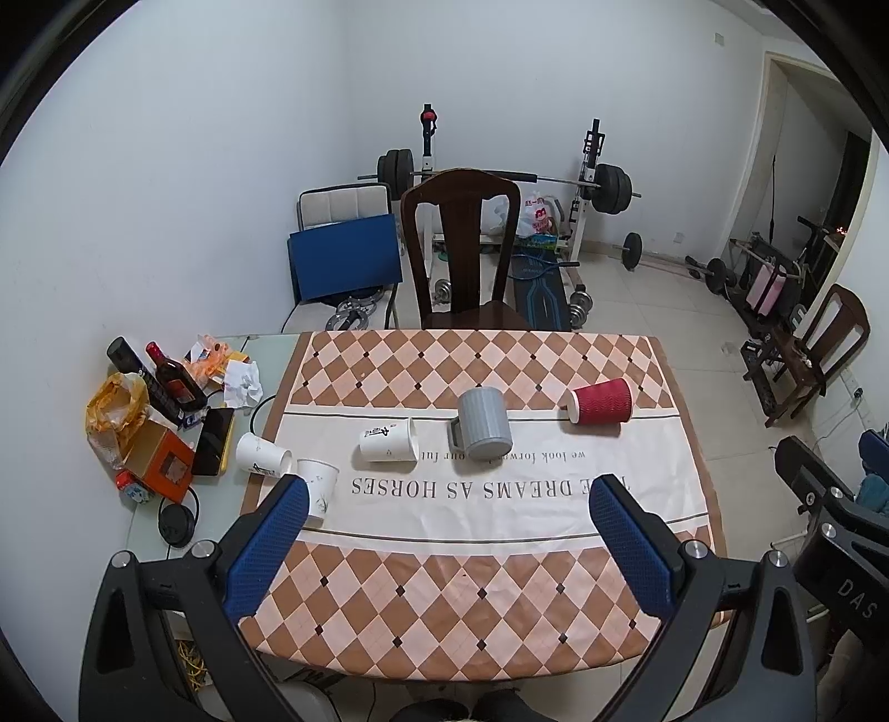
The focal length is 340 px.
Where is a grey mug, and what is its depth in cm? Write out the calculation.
Position in the image: (479, 430)
Edge pixels: (471, 389), (484, 459)
Size in pixels = √((484 − 471)² + (459 − 389)²) = 71 px
Real size ≈ 11.5 cm
Depth = focal length × real size ÷ size in pixels = 340 × 11.5 ÷ 71 = 55.1 cm
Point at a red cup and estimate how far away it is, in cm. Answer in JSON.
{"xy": [606, 402], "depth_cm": 54.6}
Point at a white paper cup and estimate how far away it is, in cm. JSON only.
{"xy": [257, 455], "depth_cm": 49.1}
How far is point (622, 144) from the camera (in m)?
1.626
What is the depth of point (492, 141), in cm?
172.4
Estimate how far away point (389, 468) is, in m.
0.544
